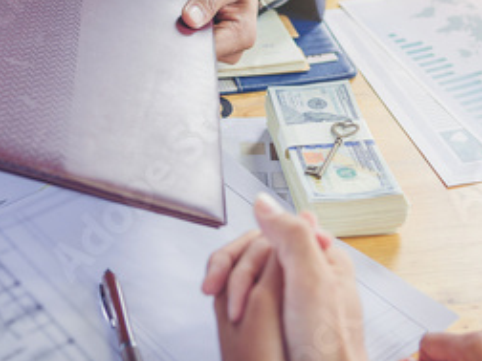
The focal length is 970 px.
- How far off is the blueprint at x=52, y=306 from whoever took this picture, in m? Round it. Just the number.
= 0.66
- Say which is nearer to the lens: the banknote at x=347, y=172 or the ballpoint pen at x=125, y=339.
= ballpoint pen
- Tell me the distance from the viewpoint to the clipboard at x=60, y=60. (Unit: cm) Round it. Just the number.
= 69
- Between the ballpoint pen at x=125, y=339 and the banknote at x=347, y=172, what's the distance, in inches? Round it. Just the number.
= 9
